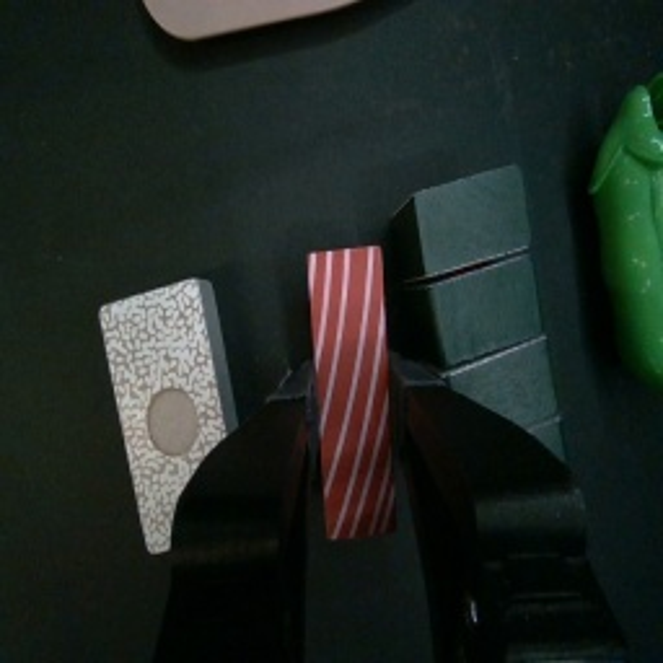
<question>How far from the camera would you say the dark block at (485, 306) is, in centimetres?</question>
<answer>13.1 cm.</answer>
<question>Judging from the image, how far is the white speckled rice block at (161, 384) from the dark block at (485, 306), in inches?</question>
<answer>4.4 in.</answer>
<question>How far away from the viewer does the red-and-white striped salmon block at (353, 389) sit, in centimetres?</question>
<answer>13.1 cm.</answer>
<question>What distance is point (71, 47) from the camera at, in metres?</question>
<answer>0.158 m.</answer>
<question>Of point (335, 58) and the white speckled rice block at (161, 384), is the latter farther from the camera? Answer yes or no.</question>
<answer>No.</answer>
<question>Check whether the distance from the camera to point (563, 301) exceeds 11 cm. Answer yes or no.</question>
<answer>Yes.</answer>
